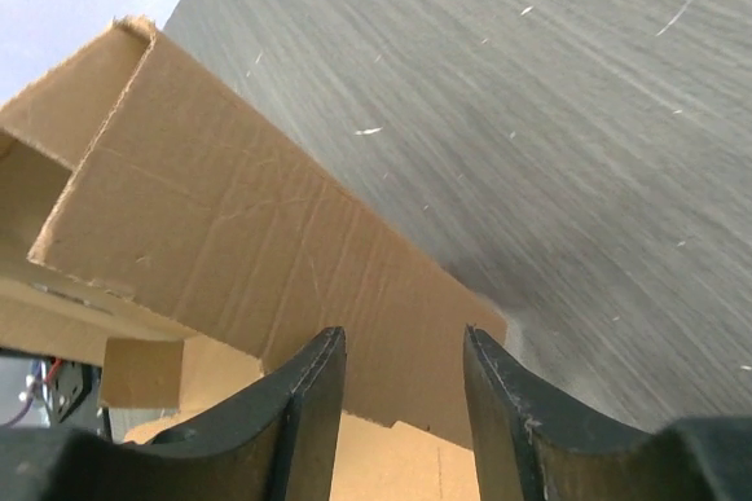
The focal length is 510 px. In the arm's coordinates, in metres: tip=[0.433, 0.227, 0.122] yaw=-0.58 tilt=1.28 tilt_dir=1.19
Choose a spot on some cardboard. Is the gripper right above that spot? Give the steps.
Cardboard: pixel (165, 216)
Going straight down, the gripper lands at: (534, 377)
Error right in the picture ≈ -0.022 m
Error up in the picture ≈ 0.019 m
Picture right, in the arm's axes = (cos(yaw), sin(yaw)) = (cos(-0.58), sin(-0.58)) = (0.836, -0.548)
Picture up, in the arm's axes = (-sin(yaw), cos(yaw)) = (0.548, 0.836)
Move = error right × picture right + error up × picture up = -0.022 × (0.836, -0.548) + 0.019 × (0.548, 0.836) = (-0.008, 0.028) m
Target = tip + move = (0.433, 0.227) + (-0.008, 0.028) = (0.425, 0.255) m
Distance to move = √((-0.008)² + 0.028²) = 0.029 m
Lined up (within 0.02 m)? 0.029 ≥ 0.02, so no
